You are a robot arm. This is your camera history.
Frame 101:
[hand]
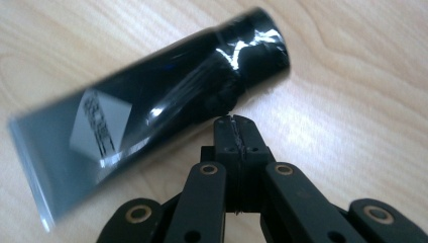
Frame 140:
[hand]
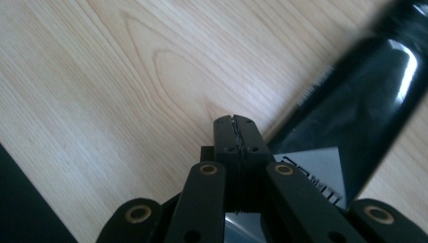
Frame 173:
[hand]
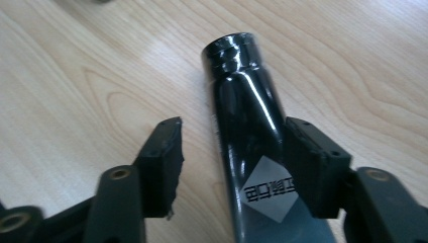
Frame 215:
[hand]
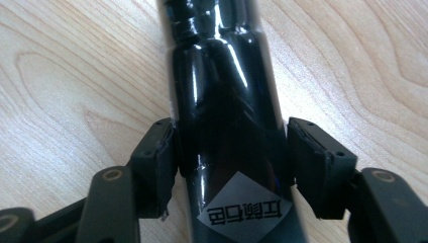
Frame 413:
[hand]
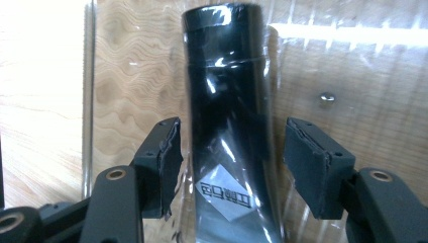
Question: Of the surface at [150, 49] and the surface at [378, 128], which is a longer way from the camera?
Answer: surface at [150, 49]

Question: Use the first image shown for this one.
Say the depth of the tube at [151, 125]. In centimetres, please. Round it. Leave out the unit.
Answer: 10

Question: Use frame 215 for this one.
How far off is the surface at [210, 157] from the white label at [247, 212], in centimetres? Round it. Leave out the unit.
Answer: 2

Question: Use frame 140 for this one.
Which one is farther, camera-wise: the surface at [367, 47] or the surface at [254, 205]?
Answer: surface at [367, 47]

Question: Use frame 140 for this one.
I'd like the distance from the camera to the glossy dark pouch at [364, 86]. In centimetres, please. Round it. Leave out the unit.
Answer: 10

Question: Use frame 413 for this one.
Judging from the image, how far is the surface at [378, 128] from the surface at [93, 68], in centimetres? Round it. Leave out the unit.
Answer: 20

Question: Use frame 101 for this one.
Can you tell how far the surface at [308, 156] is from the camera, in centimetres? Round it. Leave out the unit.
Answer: 13

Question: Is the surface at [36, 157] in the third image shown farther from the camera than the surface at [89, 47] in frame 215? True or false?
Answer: True.

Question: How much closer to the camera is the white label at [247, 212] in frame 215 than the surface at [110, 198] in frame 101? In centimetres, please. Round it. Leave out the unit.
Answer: 4

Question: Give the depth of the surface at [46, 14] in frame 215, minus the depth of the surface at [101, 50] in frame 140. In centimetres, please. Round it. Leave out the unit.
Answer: -2

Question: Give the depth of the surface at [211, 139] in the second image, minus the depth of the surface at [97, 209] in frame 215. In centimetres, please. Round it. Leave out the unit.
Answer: 7

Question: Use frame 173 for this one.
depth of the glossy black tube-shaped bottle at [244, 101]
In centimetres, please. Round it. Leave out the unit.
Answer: 11

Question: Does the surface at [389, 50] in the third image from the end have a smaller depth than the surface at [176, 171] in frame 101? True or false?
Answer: False.

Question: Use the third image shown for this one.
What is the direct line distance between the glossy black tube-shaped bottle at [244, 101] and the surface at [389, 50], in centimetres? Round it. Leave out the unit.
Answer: 14

